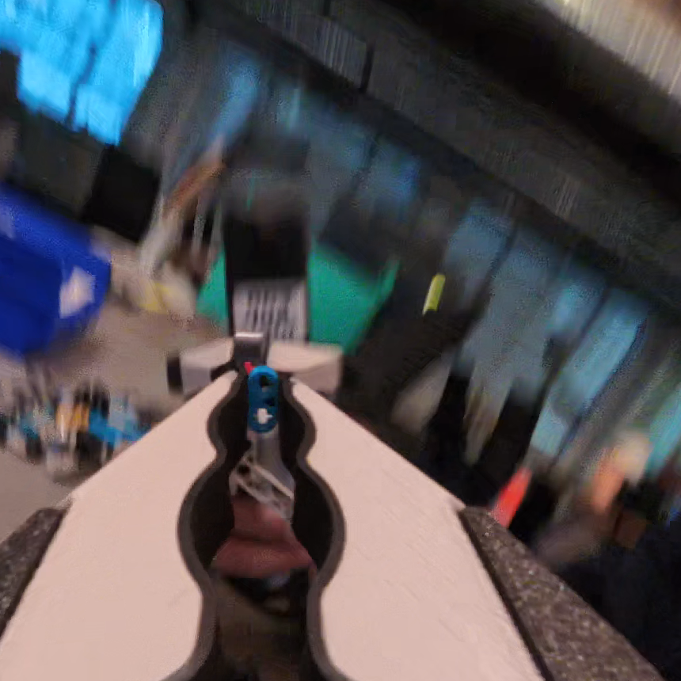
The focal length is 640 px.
is the spot at <148, 541> closer than 0.1 metres to the camera
(Y/N)
Y
Relative to the camera, is the spot at <606, 208> farther off than the spot at <173, 401>? (Y/N)
Y
depth check: the spot at <337, 279> beyond the spot at <257, 228>? (Y/N)
Y
What's the camera depth reading for the spot at <390, 679>? In m, please.
That's 0.066 metres.
How far away from the viewer does the spot at <45, 630> sit? In m, please.
I'd estimate 0.067 metres.
Judging from the image, how far is the spot at <173, 401> from the spot at <45, 630>? In m, please.
About 0.725 metres, straight-line.
